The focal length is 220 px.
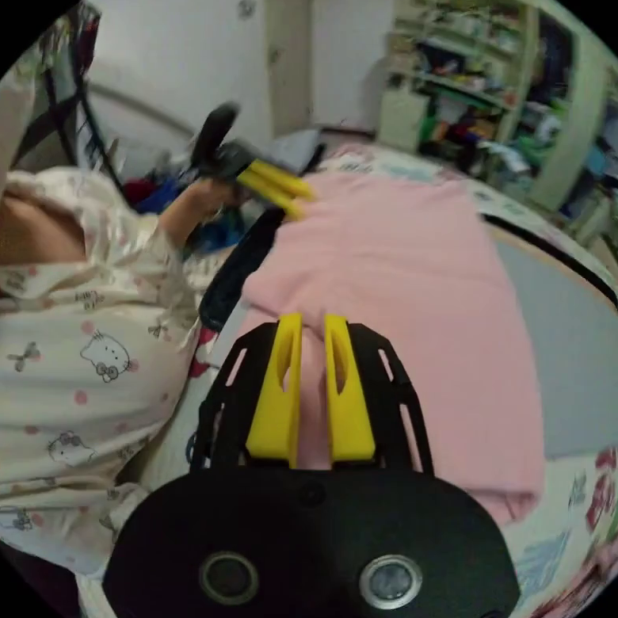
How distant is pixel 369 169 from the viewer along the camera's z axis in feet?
2.265

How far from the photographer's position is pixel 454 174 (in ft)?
2.457

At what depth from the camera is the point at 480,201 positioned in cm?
61.8

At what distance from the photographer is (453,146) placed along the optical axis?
2.104m

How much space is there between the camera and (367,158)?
0.736 m

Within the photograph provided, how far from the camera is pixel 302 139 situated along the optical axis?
1.004 meters

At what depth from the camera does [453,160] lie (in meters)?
2.258

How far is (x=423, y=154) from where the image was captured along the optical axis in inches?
92.54
